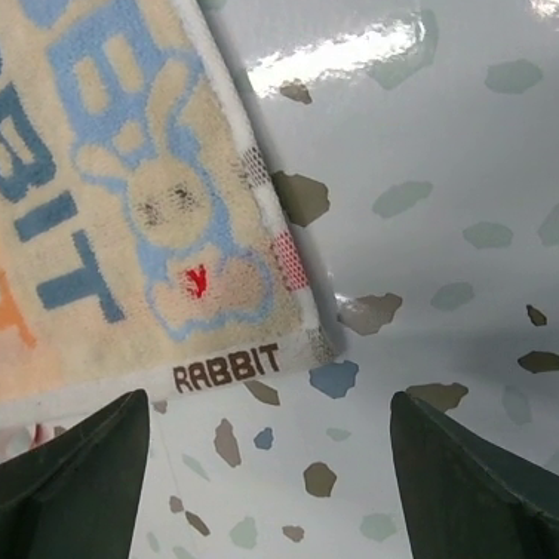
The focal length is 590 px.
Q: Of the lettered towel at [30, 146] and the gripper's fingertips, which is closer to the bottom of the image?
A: The gripper's fingertips.
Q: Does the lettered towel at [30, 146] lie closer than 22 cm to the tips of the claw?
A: Yes.
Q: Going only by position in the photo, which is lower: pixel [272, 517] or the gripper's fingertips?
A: Pixel [272, 517].
